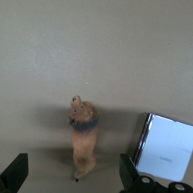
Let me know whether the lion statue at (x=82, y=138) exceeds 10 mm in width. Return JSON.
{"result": true}
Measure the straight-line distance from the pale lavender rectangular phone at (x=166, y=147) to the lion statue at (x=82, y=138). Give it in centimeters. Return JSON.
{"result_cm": 14.0}
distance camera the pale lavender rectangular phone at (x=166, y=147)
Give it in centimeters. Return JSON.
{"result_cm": 22.9}
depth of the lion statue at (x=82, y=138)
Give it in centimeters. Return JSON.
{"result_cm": 16.9}
